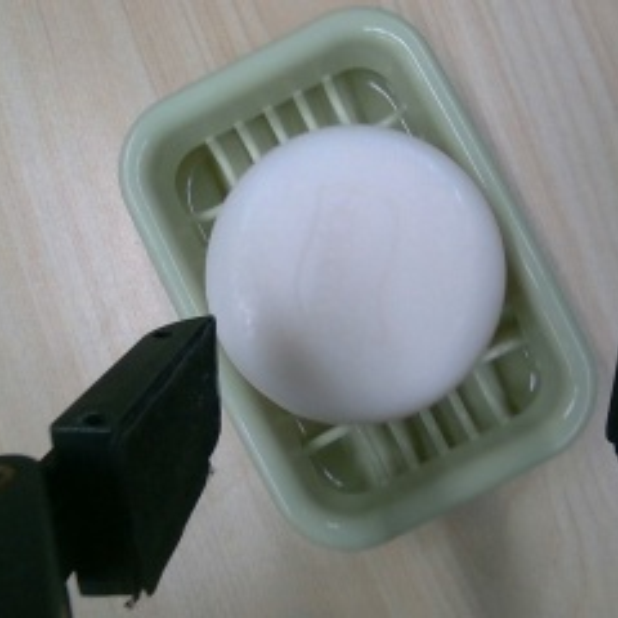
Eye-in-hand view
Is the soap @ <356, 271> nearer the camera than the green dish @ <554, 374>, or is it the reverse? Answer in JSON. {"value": "soap"}
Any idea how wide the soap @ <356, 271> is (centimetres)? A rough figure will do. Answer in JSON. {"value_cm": 6}
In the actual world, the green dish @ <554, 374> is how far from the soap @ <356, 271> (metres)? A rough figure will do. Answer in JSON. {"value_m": 0.06}
